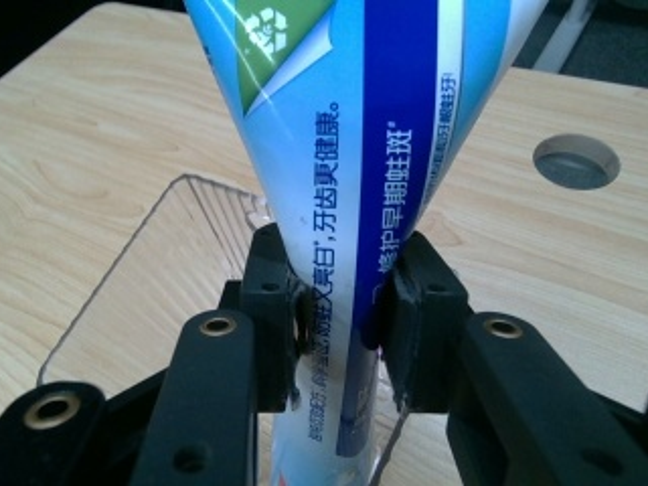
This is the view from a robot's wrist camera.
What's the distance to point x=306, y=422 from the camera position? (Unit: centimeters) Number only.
9.7
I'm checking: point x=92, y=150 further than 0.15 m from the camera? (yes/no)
Yes
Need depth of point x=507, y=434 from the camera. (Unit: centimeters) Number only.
5.8
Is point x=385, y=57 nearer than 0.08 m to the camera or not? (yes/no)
Yes
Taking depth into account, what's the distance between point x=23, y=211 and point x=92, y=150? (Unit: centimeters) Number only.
7.4
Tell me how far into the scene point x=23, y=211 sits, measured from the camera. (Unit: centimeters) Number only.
33.3
